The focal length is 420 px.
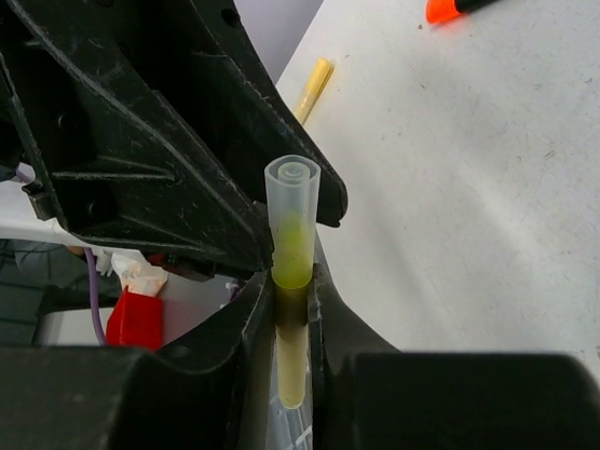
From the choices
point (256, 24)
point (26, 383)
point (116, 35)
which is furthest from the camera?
point (256, 24)

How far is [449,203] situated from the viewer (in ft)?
0.978

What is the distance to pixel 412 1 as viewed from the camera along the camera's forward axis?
401 millimetres

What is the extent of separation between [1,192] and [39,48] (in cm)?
36.2

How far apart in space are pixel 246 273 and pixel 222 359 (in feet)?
1.464

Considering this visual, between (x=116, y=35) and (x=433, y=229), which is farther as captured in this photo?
(x=433, y=229)

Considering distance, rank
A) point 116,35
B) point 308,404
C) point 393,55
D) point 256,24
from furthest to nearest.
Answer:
point 256,24, point 393,55, point 308,404, point 116,35

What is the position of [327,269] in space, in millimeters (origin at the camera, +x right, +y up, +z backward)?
(27, -43, -408)

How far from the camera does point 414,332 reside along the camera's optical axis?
0.967ft

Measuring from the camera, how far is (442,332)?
0.274 metres

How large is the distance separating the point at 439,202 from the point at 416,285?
0.063 meters

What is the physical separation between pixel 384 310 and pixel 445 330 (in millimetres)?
61

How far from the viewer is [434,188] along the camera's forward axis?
31.6 cm

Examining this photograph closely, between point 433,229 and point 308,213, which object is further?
point 433,229

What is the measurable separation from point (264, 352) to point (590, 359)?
0.588 feet

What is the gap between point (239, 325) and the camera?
90mm

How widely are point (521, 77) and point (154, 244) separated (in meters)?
0.258

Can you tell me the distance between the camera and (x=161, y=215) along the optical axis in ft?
0.450

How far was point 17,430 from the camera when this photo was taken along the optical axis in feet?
0.102

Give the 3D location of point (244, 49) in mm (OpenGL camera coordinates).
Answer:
(-19, 59, -143)

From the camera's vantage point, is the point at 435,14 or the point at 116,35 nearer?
the point at 116,35

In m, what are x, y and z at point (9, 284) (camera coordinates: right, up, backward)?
(-1.584, -0.324, -2.324)

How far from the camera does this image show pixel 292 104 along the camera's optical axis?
0.586 metres
